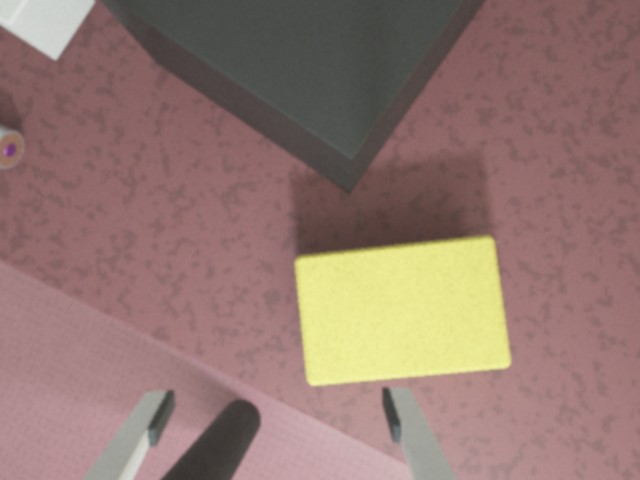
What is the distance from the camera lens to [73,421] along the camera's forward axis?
3.534ft

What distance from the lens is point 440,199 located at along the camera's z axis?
30.9cm

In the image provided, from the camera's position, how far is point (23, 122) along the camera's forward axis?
1.073ft

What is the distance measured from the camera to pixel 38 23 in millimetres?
298

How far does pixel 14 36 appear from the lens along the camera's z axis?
1.088 ft

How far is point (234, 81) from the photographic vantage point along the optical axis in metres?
0.22

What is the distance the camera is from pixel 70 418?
107.8cm

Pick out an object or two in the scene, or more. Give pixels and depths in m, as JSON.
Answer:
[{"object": "sponge", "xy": [402, 310], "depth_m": 0.269}]

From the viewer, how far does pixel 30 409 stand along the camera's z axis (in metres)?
1.08
